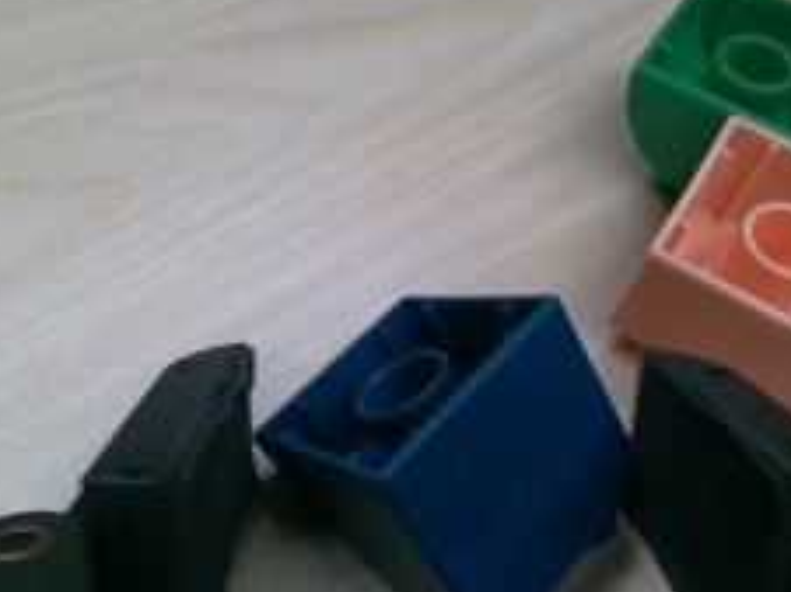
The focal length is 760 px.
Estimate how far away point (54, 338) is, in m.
0.119
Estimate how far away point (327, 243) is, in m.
0.129
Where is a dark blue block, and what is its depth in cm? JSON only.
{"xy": [453, 446], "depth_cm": 7.1}
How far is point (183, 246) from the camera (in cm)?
12.8
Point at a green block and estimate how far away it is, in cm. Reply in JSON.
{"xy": [750, 57], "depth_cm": 12.5}
